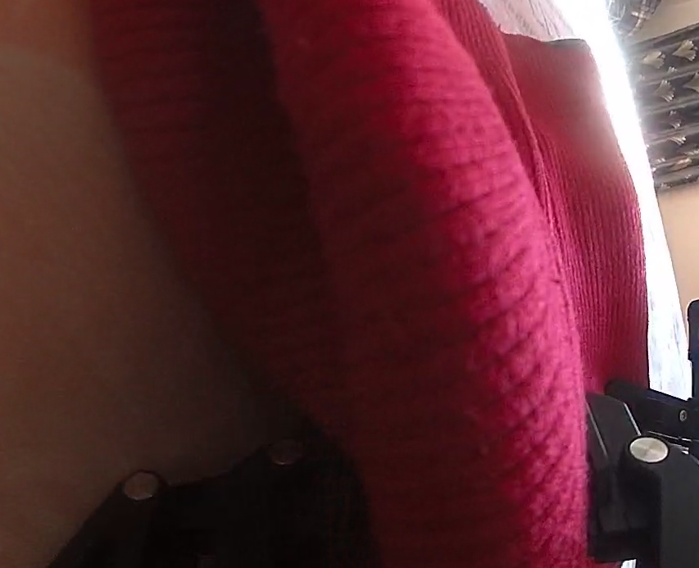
The depth of point 659,10 is 220.0 cm.
From where the picture was taken, point 210,431 is about 9.1 cm away.
In this image, the depth of point 260,258 is roughly 8.9 cm.
The distance separating point 378,283 and point 260,258 is roughly 3.0 cm.
The range from the camera to point 687,493 is 6.3 cm.
The range from the camera to point 319,539 is 7.5 cm.
From the look of it, point 378,283 is 6.7 cm from the camera.
Point 460,129 has a depth from the camera of 6.9 cm.
